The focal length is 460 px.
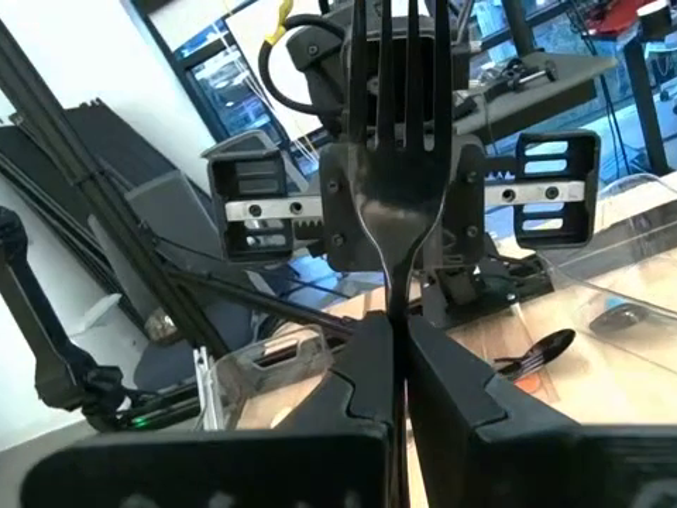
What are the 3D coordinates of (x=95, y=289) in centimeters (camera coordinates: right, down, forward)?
(-154.0, 22.8, 297.9)

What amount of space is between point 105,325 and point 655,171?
2.770 metres

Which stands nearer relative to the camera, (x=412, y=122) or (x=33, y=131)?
(x=412, y=122)

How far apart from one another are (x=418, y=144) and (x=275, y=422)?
0.565 meters

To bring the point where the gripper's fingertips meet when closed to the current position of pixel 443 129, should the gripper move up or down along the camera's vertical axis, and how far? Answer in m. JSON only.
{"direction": "up", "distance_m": 0.045}

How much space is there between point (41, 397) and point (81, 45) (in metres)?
3.154

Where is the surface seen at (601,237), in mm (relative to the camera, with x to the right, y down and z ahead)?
(337, -21, 565)

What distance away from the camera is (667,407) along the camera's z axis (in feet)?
1.194

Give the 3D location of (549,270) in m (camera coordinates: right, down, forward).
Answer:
(0.233, 0.018, 0.491)

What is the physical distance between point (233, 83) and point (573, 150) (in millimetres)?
3562

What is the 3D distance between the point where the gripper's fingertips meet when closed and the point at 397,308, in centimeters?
1.0

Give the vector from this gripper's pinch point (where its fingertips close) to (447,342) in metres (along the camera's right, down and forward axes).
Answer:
(0.004, -0.002, -0.022)

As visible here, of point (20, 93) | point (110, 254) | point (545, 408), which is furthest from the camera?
point (110, 254)

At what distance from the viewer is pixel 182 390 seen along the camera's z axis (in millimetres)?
788

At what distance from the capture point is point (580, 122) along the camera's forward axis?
301.0 centimetres

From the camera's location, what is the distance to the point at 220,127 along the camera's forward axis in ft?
11.751

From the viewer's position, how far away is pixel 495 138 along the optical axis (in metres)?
0.892

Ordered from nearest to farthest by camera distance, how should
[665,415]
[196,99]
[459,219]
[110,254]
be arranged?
[459,219], [665,415], [110,254], [196,99]

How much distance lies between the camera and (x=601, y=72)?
0.836 m

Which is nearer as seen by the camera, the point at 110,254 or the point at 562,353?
the point at 562,353

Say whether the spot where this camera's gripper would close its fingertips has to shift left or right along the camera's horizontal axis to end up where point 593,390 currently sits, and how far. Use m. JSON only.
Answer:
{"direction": "right", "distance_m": 0.222}

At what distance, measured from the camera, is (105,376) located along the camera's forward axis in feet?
2.458

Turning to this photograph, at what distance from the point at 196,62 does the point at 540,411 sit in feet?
12.417

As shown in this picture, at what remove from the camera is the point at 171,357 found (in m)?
1.826

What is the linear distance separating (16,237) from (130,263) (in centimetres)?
21.0

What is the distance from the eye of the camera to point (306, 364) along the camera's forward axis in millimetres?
646
